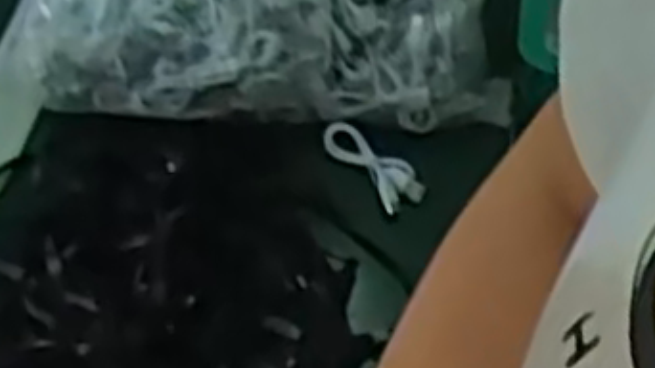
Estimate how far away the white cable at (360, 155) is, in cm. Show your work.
Opposite edges: (334, 121), (416, 204)
Real size: about 7.2 cm
Size in the image = sqrt((416 - 334)^2 + (204 - 121)^2) = 117 px
Focal length: about 1300 px
Depth = focal length * real size / size in the image = 1300 * 7.2 / 117 = 80.0 cm
